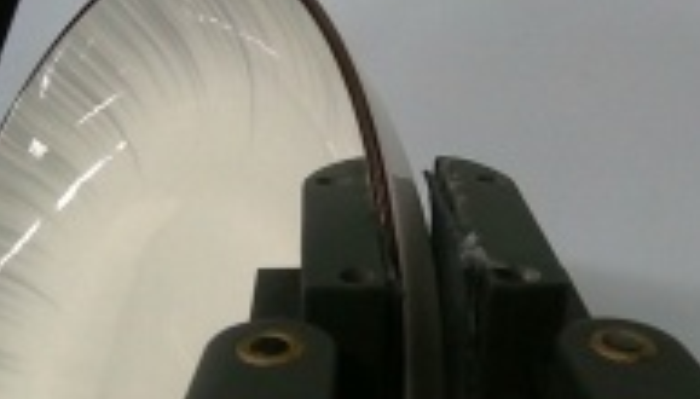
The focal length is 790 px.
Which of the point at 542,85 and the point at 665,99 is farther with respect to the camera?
the point at 542,85

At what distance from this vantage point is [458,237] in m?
0.089

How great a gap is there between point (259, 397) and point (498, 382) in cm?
2.6

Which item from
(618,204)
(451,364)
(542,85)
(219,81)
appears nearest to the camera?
(451,364)

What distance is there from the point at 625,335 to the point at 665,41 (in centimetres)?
14.1

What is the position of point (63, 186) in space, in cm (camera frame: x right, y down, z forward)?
(-7.1, -0.3, 19.5)

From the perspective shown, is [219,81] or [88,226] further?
[88,226]

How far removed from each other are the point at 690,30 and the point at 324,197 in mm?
134

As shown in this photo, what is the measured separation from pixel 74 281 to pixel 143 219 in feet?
0.091

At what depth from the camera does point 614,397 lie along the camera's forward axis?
0.064 meters

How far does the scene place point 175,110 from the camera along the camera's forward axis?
17.3cm

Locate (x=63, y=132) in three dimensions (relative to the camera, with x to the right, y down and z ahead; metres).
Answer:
(-0.069, -0.016, 0.193)

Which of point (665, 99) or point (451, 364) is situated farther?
point (665, 99)

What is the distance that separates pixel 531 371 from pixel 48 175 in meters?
0.152

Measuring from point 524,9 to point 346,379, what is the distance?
17.7cm

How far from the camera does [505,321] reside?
77 millimetres

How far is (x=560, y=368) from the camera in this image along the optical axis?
0.236ft

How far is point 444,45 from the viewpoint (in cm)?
25.1

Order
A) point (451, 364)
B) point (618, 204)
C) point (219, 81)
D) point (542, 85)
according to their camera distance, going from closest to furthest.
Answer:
point (451, 364), point (219, 81), point (618, 204), point (542, 85)

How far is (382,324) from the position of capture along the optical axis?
0.079m

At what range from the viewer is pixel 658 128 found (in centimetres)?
18.8

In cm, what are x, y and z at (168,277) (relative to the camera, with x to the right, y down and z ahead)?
(-4.1, 1.8, 17.6)

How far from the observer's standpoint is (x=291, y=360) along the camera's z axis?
70mm
